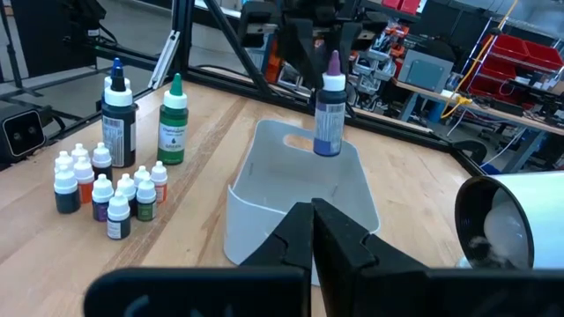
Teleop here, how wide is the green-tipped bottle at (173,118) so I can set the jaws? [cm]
3.4cm

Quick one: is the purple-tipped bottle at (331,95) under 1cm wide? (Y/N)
N

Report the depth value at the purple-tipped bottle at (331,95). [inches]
12.3in

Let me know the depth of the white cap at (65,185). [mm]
262mm

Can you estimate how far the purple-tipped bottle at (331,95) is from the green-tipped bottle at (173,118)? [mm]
196mm

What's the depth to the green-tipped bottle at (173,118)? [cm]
35.5cm

